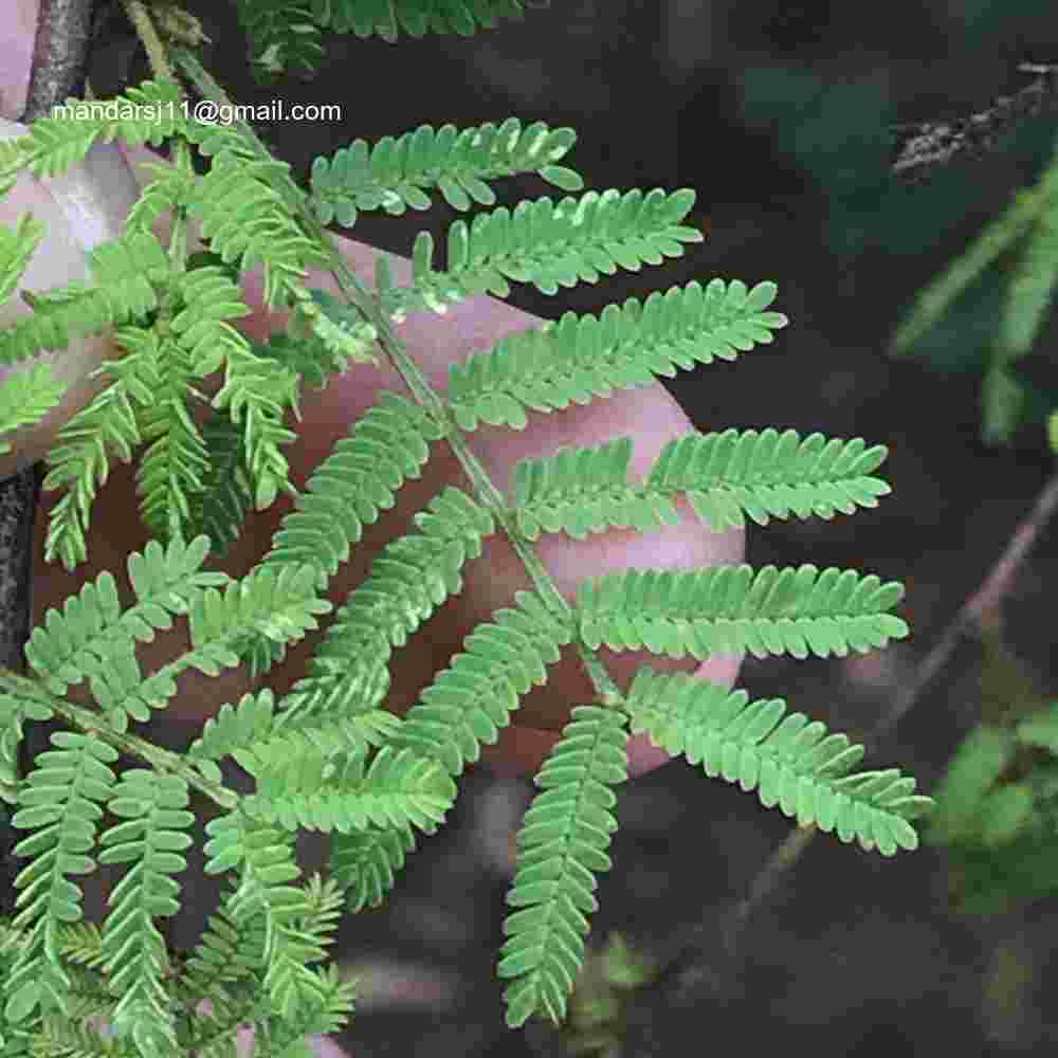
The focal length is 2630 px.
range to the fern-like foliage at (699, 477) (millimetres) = 148
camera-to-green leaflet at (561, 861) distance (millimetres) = 142
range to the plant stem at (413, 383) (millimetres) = 151
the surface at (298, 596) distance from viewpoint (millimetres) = 140
